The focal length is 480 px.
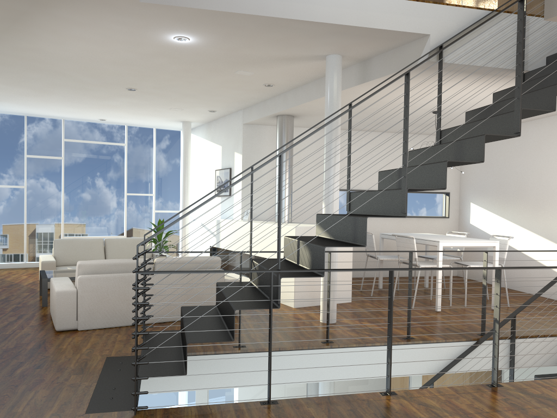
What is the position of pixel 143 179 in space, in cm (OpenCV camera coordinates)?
(-240, -74, 859)

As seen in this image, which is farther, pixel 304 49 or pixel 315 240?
pixel 304 49

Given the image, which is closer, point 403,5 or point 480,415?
point 480,415

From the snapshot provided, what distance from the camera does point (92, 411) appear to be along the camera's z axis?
7.96 ft

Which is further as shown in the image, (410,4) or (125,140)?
(125,140)

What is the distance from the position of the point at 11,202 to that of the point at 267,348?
590 centimetres

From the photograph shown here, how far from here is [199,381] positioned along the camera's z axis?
3.43m

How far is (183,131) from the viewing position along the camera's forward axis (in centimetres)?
786

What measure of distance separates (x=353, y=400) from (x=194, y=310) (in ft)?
4.02

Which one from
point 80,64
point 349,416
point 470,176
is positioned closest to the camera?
point 349,416

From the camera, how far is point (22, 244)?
25.2ft

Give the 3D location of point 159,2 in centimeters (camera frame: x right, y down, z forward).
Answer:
(-81, -148, 328)

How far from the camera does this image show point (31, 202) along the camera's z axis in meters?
7.73

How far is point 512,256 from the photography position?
254 inches

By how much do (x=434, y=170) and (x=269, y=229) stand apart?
9.10ft

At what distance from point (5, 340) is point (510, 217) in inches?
236

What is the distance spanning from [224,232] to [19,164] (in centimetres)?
367

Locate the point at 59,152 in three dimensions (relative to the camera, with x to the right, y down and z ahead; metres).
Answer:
(-3.59, -1.14, 7.90)

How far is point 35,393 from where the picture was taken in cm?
264

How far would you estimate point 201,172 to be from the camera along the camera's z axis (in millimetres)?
8213

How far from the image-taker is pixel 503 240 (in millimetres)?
5349

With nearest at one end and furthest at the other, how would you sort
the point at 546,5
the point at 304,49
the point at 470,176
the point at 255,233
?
the point at 546,5, the point at 304,49, the point at 255,233, the point at 470,176

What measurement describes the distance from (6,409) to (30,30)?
289 cm
